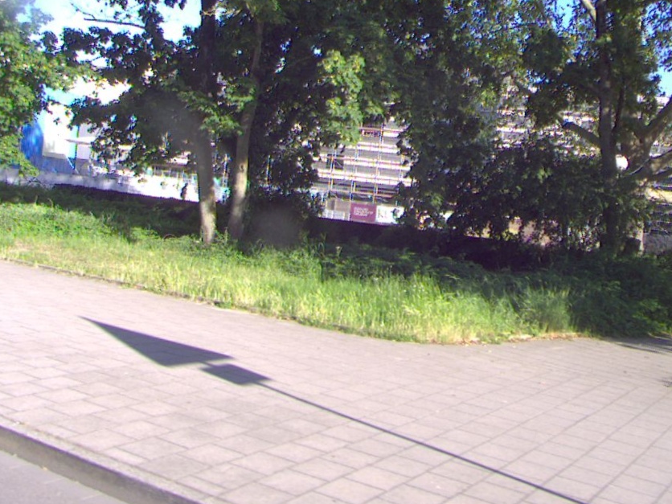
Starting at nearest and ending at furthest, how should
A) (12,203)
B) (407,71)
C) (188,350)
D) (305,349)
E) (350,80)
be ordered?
1. (188,350)
2. (305,349)
3. (350,80)
4. (407,71)
5. (12,203)

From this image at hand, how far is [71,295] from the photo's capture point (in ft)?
33.2

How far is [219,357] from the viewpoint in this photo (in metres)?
7.39

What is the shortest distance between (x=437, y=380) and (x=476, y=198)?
10843mm

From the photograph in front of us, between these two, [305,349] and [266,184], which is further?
[266,184]

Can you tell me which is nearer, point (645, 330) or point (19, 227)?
point (645, 330)

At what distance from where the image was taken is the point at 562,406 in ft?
22.3

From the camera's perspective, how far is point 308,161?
18940 mm

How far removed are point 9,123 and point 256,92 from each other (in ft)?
20.5

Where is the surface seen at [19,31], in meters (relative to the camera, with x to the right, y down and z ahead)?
(-5.99, -4.03, 15.30)

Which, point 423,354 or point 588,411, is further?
point 423,354

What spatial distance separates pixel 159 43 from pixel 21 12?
568 cm

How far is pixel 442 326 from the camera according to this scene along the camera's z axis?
9868 mm

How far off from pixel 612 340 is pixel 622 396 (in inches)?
154

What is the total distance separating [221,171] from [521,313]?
9316mm

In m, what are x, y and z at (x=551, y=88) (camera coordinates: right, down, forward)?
(4.91, -3.58, 17.84)

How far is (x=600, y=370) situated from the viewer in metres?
8.72

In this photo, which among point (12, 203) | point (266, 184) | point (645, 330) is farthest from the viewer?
point (12, 203)

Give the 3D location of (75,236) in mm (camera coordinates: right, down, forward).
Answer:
(-5632, -321, 17498)

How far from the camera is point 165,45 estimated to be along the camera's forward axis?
69.5 ft

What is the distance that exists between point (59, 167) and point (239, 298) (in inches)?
2377

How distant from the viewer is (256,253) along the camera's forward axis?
16.9 meters

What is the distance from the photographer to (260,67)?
16462mm
